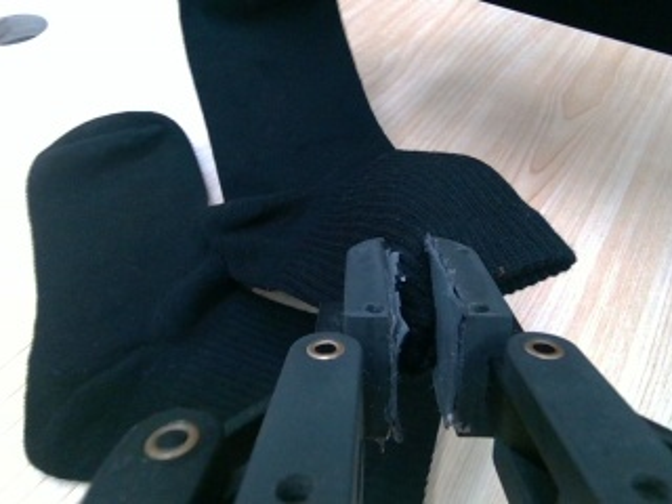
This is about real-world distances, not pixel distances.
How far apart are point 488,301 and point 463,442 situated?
0.332ft

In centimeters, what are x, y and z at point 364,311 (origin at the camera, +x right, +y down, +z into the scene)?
(0.5, 1.0, 7.7)

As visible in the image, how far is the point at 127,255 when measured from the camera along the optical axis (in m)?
0.211

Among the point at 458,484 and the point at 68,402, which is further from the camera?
the point at 68,402

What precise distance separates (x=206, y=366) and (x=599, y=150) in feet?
0.780

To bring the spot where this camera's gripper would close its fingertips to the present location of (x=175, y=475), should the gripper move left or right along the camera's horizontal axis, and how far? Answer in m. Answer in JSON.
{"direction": "left", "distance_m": 0.034}

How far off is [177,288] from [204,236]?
29 millimetres

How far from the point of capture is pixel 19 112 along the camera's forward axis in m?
0.287

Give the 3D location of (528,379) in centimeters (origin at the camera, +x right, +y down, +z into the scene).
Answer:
(2.7, 1.8, 6.2)

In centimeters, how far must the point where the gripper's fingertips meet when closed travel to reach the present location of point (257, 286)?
9.1

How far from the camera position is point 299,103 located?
24.1 cm

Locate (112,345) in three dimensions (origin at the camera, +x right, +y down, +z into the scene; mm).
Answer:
(-88, 37, 184)

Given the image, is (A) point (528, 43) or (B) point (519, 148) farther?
(A) point (528, 43)

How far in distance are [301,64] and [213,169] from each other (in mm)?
73

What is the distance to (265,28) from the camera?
24.6 cm

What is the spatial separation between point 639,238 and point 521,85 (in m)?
0.135

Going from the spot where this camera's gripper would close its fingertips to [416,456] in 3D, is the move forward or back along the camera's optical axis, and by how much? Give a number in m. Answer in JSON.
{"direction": "forward", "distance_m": 0.034}

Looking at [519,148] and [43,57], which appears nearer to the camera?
[519,148]

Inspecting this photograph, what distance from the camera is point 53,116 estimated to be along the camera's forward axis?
284 mm

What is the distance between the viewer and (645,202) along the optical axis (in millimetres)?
227

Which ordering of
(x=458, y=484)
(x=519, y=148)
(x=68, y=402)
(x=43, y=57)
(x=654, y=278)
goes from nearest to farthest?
(x=458, y=484)
(x=68, y=402)
(x=654, y=278)
(x=519, y=148)
(x=43, y=57)

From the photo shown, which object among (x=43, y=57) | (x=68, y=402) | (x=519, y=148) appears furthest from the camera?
(x=43, y=57)

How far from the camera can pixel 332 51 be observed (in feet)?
0.810

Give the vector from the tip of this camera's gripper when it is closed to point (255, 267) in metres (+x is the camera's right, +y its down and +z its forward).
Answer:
(-0.050, -0.001, 0.084)

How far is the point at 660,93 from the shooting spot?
286 millimetres

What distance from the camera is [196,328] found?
190 millimetres

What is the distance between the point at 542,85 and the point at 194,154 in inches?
8.89
